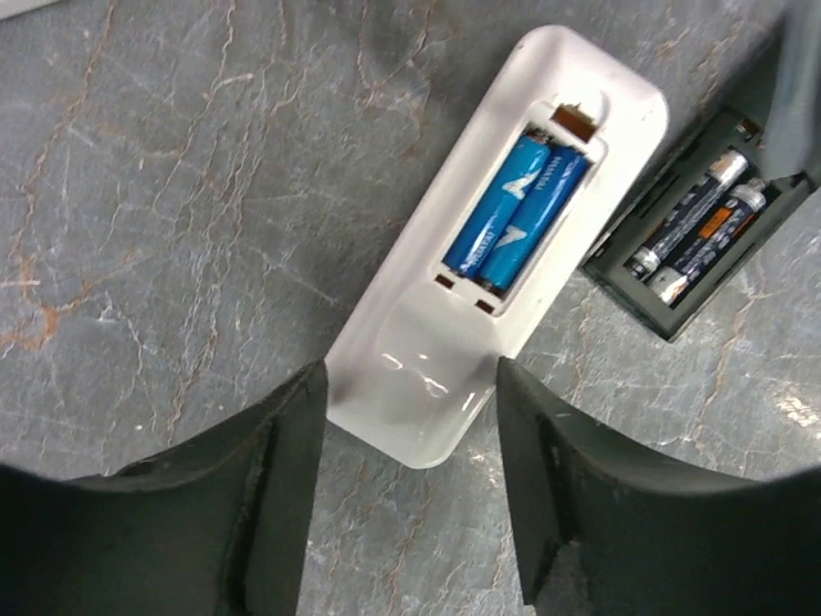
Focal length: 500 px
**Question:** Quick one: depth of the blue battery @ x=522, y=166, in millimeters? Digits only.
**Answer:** 137

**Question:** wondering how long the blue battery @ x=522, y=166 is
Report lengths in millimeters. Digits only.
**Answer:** 42

